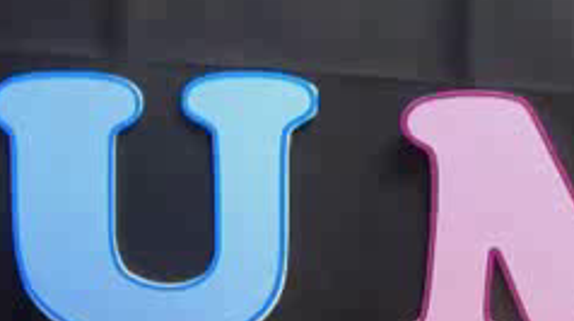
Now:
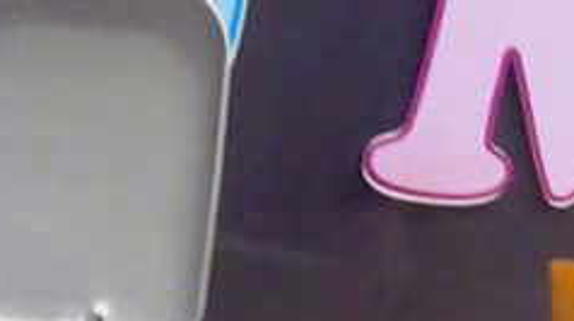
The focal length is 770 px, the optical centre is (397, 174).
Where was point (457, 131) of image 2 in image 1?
[461, 316]
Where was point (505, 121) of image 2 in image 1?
[498, 304]
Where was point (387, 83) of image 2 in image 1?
[402, 287]
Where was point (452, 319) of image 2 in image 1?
out of view
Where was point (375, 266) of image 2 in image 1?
out of view
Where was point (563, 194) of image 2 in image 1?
out of view
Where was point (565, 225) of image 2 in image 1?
out of view
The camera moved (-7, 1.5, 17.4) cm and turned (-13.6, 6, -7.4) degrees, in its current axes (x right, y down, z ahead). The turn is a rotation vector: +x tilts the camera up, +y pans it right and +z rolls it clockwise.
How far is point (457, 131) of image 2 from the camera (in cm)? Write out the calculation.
In image 1: (461, 316)
Lens distortion: too large to triangulate
Depth by eye ~ 59.7 cm
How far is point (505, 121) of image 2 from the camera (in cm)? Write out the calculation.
In image 1: (498, 304)
Lens distortion: too large to triangulate
Depth by eye ~ 60.0 cm
